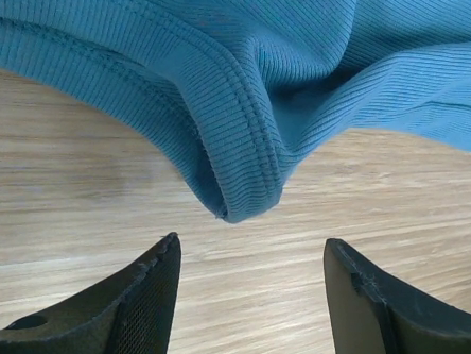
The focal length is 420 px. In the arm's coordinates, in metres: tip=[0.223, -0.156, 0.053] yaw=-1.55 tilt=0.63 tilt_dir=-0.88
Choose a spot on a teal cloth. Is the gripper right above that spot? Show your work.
Teal cloth: pixel (240, 48)
Going straight down, the gripper lands at: (205, 188)
Error right in the image ≈ 0.000 m
Error up in the image ≈ 0.064 m
Image right, in the arm's axes = (cos(yaw), sin(yaw)) = (cos(-1.55), sin(-1.55)) = (0.021, -1.000)
Image up, in the arm's axes = (-sin(yaw), cos(yaw)) = (1.000, 0.021)
Move = error right * image right + error up * image up = 0.000 * (0.021, -1.000) + 0.064 * (1.000, 0.021) = (0.064, 0.001) m
New position = tip + move = (0.223, -0.156) + (0.064, 0.001) = (0.287, -0.155) m
Length of the move = sqrt(0.064^2 + 0.001^2) = 0.064 m
Lined up (within 0.02 m)? 0.064 >= 0.02, so no
